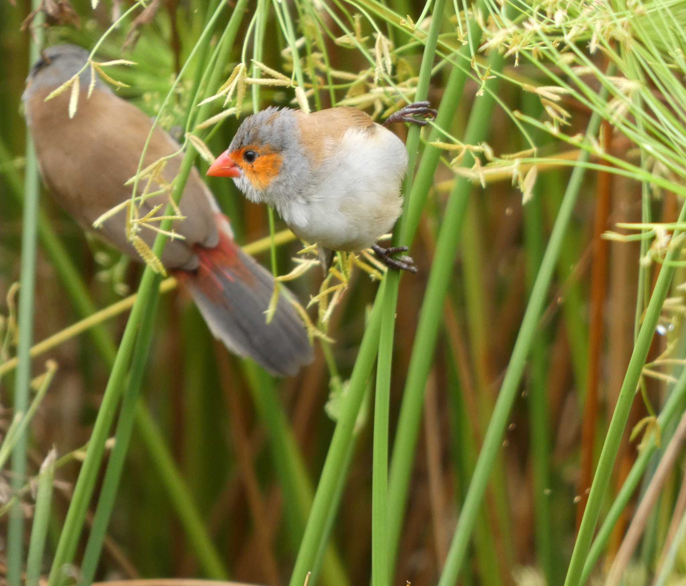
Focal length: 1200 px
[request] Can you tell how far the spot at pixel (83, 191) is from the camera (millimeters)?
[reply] 276
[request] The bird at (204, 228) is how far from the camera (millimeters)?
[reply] 268
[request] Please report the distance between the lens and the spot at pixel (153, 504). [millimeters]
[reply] 333
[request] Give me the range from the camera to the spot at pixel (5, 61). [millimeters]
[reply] 334
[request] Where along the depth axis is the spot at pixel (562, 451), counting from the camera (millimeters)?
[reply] 331
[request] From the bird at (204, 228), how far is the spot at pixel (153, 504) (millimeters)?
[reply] 100
